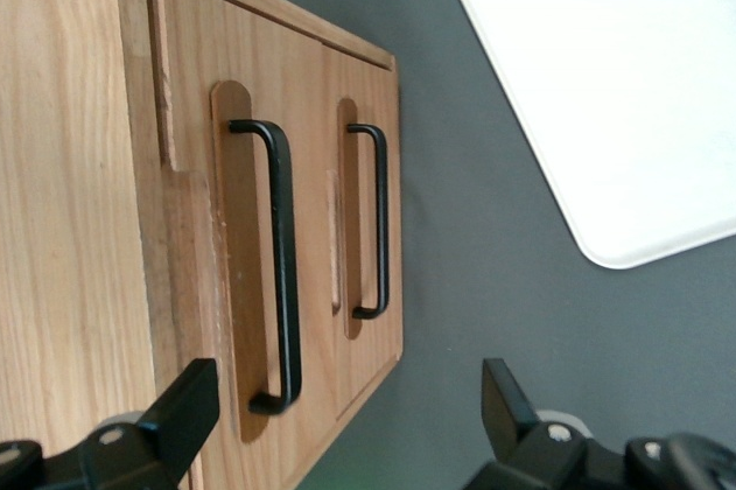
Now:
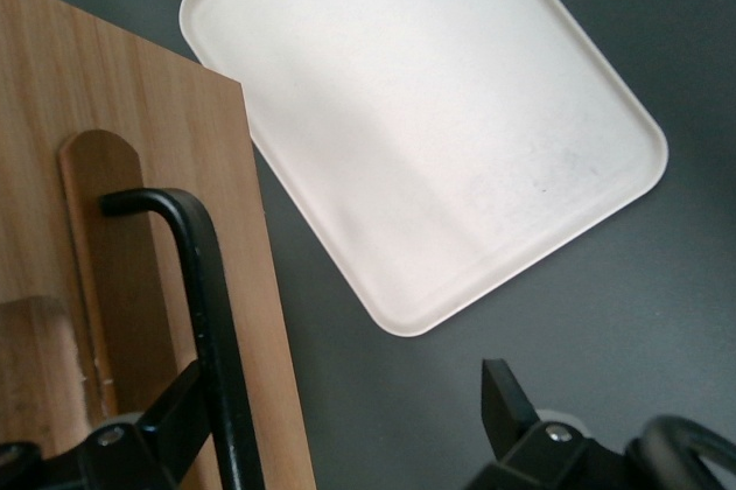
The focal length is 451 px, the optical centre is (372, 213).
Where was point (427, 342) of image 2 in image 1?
[624, 277]
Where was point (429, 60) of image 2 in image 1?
[702, 6]
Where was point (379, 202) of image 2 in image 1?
[609, 142]
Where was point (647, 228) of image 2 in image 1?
out of view
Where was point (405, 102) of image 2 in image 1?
[662, 47]
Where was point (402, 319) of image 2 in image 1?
[606, 251]
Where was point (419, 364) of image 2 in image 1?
[612, 295]
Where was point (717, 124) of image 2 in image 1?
out of view
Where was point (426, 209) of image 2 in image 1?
[657, 155]
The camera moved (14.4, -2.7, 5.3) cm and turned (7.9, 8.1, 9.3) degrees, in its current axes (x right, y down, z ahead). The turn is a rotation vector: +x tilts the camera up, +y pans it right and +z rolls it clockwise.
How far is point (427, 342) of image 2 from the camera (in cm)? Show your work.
In image 1: (624, 277)
Lens distortion: small
With the camera's turn undone = (624, 277) rotated by (-7.9, -8.1, -9.3) degrees = (562, 300)
Shift in x = 562 - 427 = 135 px
Pixels from centre = 562 - 372 = 190 px
Depth = (focal length × move right - pixels from centre × move ahead) / shift = (451 × 14.4 - 190 × 5.3) / 135 = (6494.4 - 1007) / 135 = 5487.4 / 135 = 40.6 cm
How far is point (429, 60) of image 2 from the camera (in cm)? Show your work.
In image 1: (702, 6)
Lens distortion: small
With the camera's turn undone = (702, 6) rotated by (-7.9, -8.1, -9.3) degrees = (571, 52)
Shift in x = 571 - 429 = 142 px
Pixels from centre = 571 - 372 = 199 px
Depth = (focal length × move right - pixels from centre × move ahead) / shift = (451 × 14.4 - 199 × 5.3) / 142 = (6494.4 - 1054.7) / 142 = 5439.7 / 142 = 38.3 cm
